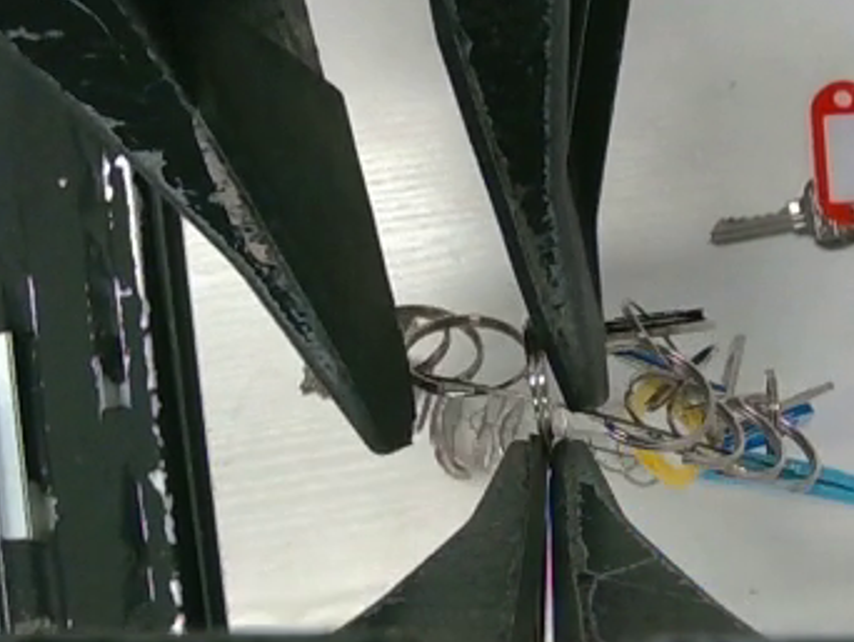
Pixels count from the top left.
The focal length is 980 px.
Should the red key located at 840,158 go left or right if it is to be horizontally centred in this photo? left
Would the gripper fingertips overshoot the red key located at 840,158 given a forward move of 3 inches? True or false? false
